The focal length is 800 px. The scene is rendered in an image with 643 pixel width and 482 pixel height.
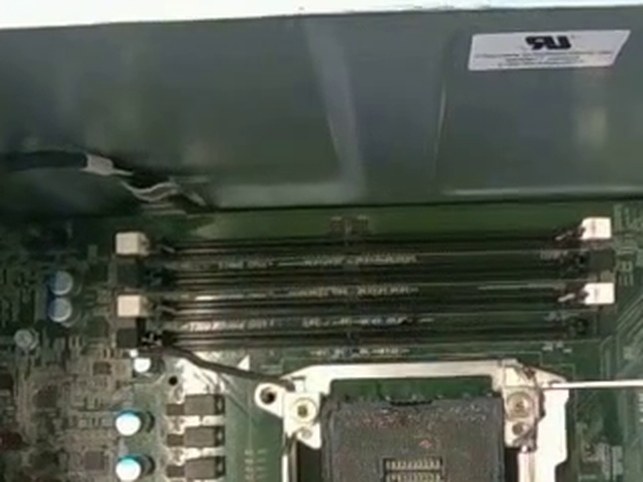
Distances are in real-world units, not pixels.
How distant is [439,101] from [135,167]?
0.100 m

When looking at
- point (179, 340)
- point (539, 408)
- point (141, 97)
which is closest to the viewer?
point (141, 97)

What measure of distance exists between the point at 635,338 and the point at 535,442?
0.049 metres

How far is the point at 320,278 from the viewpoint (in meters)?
0.267

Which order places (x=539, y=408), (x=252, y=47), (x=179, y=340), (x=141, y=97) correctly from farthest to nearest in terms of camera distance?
(x=179, y=340) > (x=539, y=408) > (x=141, y=97) > (x=252, y=47)

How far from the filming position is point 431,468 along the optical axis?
0.249 metres

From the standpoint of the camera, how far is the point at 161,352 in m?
0.264

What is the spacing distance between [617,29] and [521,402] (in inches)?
5.15

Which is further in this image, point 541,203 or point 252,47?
point 541,203

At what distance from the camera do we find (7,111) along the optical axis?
7.60 inches

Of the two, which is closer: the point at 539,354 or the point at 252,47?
the point at 252,47

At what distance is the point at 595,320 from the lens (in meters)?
0.241

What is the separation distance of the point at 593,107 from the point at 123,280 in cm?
15.0

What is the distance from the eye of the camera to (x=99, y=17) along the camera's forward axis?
0.129m

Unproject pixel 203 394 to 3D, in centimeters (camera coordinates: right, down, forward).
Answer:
(-3.8, 5.0, 25.9)

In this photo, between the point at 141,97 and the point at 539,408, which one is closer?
the point at 141,97

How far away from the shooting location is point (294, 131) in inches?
8.12

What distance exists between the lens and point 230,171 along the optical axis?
0.242m

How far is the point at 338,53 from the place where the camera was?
0.161 metres

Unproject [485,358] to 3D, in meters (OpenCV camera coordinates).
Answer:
(0.054, 0.039, 0.257)

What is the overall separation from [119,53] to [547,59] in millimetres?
86

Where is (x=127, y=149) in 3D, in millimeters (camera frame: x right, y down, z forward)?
(-52, -24, 227)

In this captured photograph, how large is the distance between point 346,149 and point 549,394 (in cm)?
10.3
